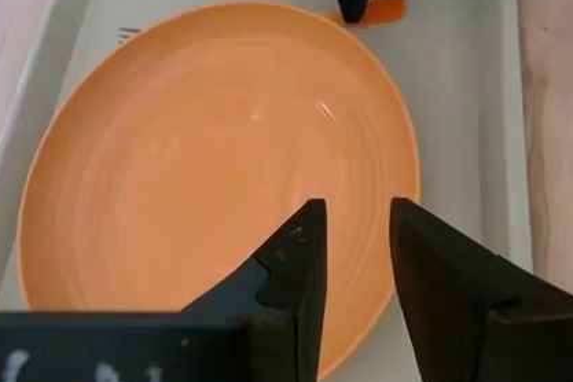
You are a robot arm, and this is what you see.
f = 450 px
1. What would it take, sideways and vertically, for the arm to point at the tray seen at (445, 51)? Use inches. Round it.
3 right, 1 up
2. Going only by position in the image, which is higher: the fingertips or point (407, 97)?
point (407, 97)
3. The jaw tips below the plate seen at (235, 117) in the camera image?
yes
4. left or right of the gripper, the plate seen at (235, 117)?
left
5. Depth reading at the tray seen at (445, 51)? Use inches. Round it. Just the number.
11
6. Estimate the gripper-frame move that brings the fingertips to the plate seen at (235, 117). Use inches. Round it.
3 left, 1 down, 8 forward
